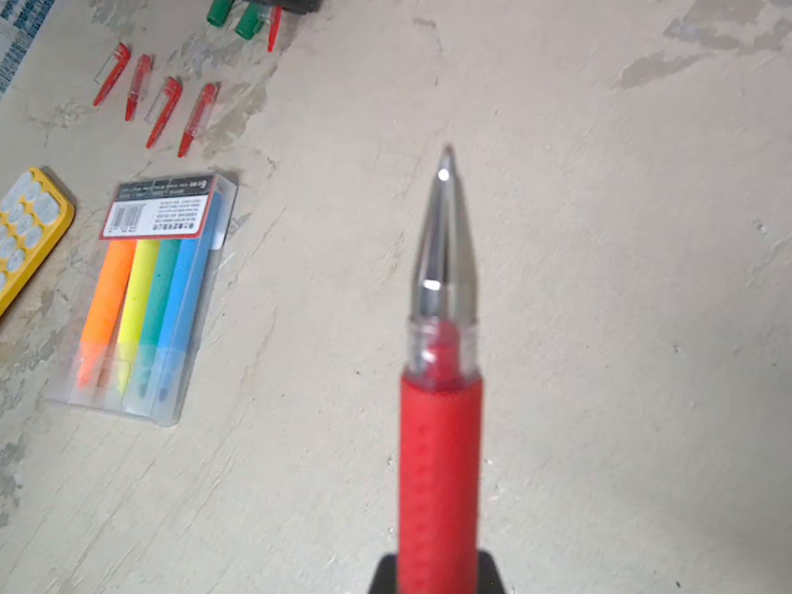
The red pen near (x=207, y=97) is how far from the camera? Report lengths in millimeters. 392 mm
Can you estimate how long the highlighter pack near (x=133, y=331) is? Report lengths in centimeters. 13.3 cm
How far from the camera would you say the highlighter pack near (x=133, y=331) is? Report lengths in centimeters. 33.2 cm
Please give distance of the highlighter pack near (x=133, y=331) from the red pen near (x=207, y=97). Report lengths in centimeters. 15.6 cm
